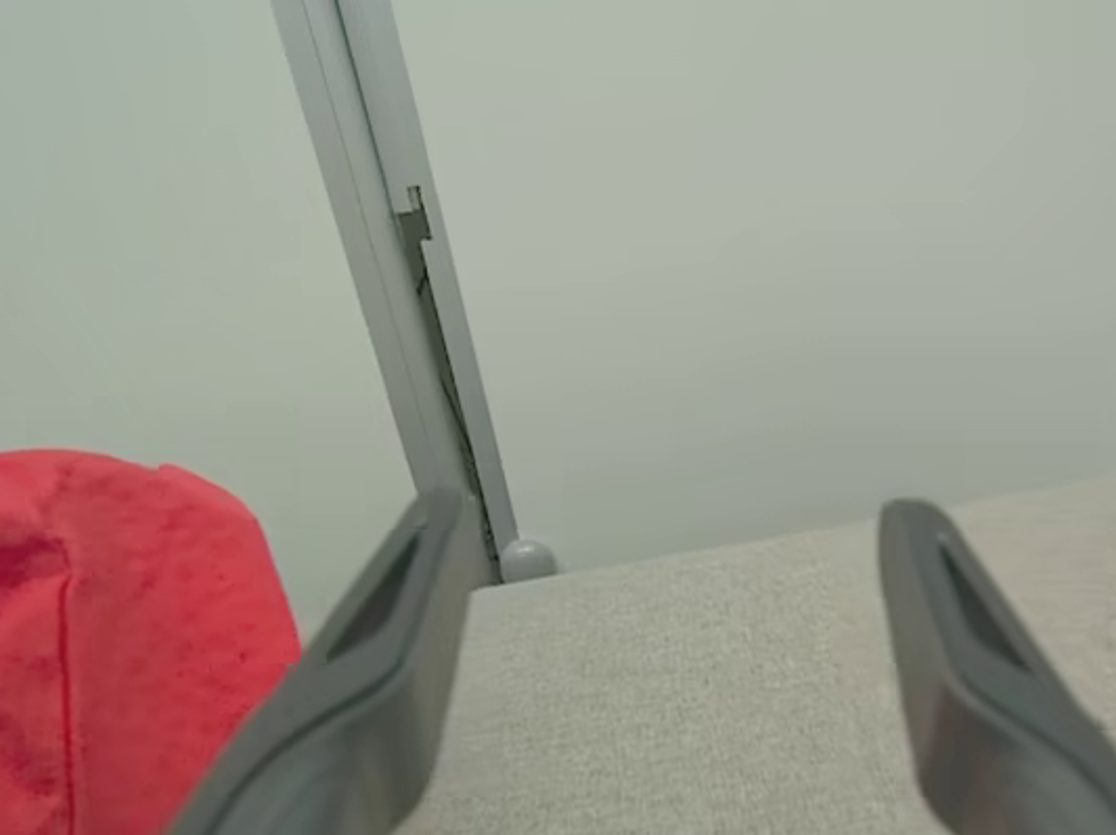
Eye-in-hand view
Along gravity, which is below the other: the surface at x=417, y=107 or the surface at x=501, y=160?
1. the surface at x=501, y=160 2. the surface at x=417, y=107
1
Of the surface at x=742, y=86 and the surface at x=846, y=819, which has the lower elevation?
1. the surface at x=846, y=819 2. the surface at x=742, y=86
1
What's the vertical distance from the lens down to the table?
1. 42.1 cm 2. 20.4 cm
2
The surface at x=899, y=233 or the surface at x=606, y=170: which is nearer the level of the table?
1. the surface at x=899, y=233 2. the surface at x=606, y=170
1
